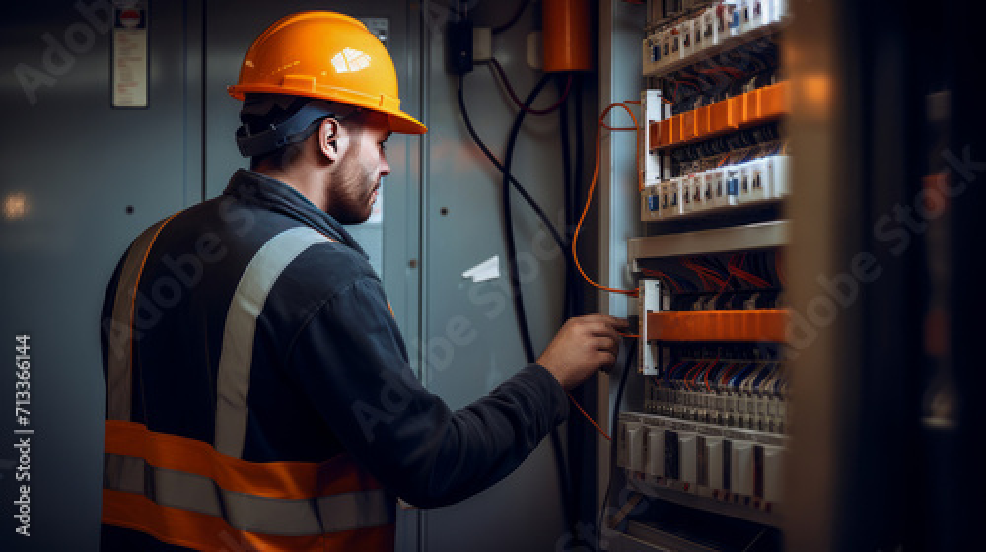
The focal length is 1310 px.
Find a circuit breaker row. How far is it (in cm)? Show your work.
Position in the image: (703, 460)
Opposite edges: (620, 440), (781, 478)
Span in the image = √((781 - 620)² + (478 - 440)²) = 165 px
True span ≈ 25.8 cm
Distance = focal length × true span / span in the image = 1310 × 25.8 / 165 = 204.8 cm
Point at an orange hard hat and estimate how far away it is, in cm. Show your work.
Position in the image: (326, 66)
Opposite edges: (251, 46), (426, 129)
Span in the image = √((426 - 251)² + (129 - 46)²) = 194 px
True span ≈ 28.6 cm
Distance = focal length × true span / span in the image = 1310 × 28.6 / 194 = 193.1 cm
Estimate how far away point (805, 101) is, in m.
1.107
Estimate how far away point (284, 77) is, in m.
1.896
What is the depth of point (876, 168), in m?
1.117
